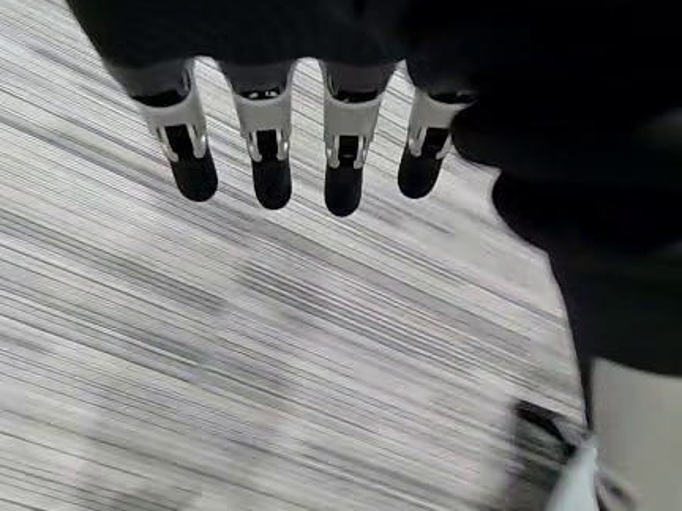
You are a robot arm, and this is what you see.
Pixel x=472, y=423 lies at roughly 63.9 cm from the camera.
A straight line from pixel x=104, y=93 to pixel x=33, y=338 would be 29.5 cm long.
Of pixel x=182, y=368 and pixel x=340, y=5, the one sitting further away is pixel x=182, y=368.
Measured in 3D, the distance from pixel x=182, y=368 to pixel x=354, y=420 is 21.5 cm.
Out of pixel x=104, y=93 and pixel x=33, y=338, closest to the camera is pixel x=33, y=338.
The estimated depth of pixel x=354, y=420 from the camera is 59.1 cm.
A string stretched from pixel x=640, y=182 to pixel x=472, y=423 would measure 65.3 cm.
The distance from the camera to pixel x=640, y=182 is 4.6 cm.
